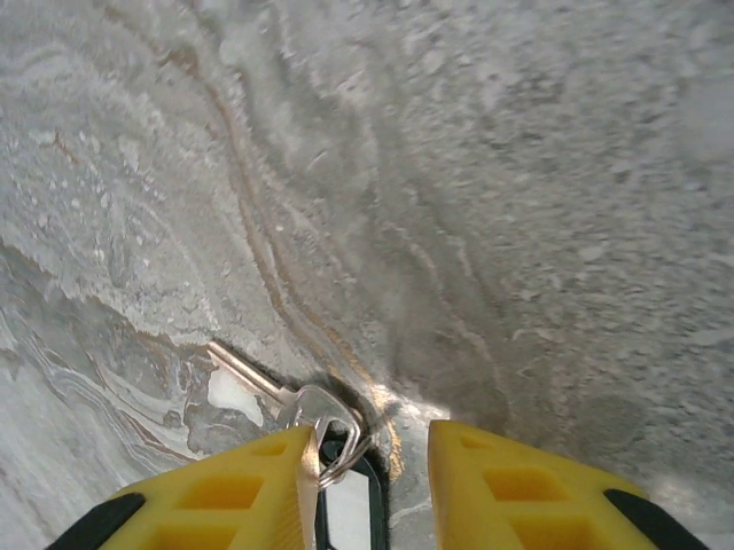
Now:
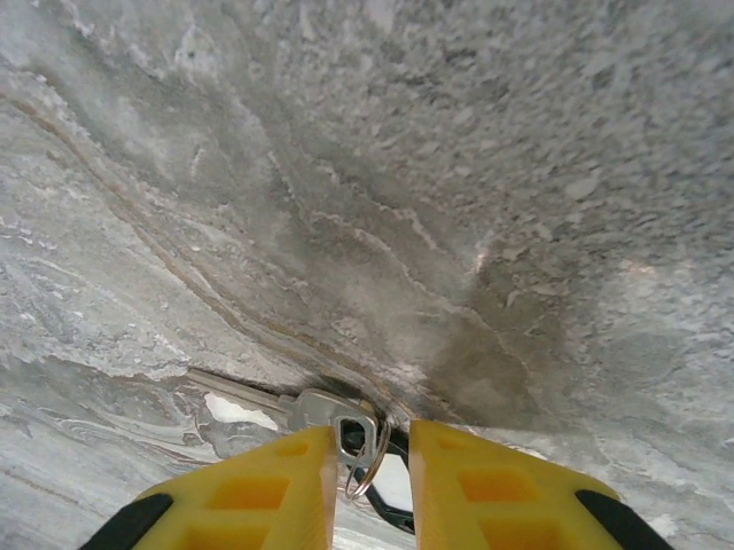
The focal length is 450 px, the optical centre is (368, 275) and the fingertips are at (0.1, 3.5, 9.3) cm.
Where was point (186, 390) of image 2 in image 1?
[198, 361]
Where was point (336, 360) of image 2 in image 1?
[349, 361]
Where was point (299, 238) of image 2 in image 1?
[366, 241]
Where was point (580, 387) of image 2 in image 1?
[551, 441]
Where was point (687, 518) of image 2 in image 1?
out of view
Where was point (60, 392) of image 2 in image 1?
[77, 336]
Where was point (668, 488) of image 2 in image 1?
out of view
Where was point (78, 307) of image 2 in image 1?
[149, 256]
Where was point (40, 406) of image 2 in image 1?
[48, 347]
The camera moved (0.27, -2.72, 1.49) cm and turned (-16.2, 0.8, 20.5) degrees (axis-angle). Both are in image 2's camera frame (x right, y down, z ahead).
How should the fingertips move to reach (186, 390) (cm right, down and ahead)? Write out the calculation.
Same point in image 1: (198, 361)
Lens distortion: small
Without the rotation = (198, 361) rotated by (16.2, -0.8, -20.5) degrees = (214, 289)
Disparity in y = 289 − 390 = -101 px
Pixels from centre = 289 − 275 = 14 px
Depth = (focal length × move down − pixels from centre × move ahead) ÷ disparity = (450 × (-2.72) − 14 × 1.49) ÷ (-101) = (-1224 − 20.86) ÷ (-101) = -1244.86 ÷ (-101) = 12.3 cm
Right of the camera = (x − centre x) × depth ÷ focal length = (186 − 368) × 12.3 ÷ 450 = -5.0 cm
Down from the camera = (y − centre y) × depth ÷ focal length = (390 − 275) × 12.3 ÷ 450 = 3.1 cm
From the fingertips = (right, down, depth) − fingertips = (-5.0, 3.1, 12.3) − (0.1, 3.5, 9.3) = (-5.1, -0.4, 3.0) cm
If I closed now, would that point be between the fingertips? no
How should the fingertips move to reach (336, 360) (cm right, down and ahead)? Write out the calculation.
Same point in image 1: (349, 361)
Lens distortion: small
Without the rotation = (349, 361) rotated by (16.2, -0.8, -20.5) degrees = (352, 238)
Disparity in y = 238 − 360 = -122 px
Pixels from centre = 238 − 275 = -37 px
Depth = (focal length × move down − pixels from centre × move ahead) ÷ disparity = (450 × (-2.72) − (-37) × 1.49) ÷ (-122) = (-1224 − (-55.13)) ÷ (-122) = -1168.87 ÷ (-122) = 9.6 cm
Right of the camera = (x − centre x) × depth ÷ focal length = (336 − 368) × 9.6 ÷ 450 = -0.7 cm
Down from the camera = (y − centre y) × depth ÷ focal length = (360 − 275) × 9.6 ÷ 450 = 1.8 cm
From the fingertips = (right, down, depth) − fingertips = (-0.7, 1.8, 9.6) − (0.1, 3.5, 9.3) = (-0.8, -1.7, 0.3) cm
If I closed now, would that point be between the fingertips? maybe
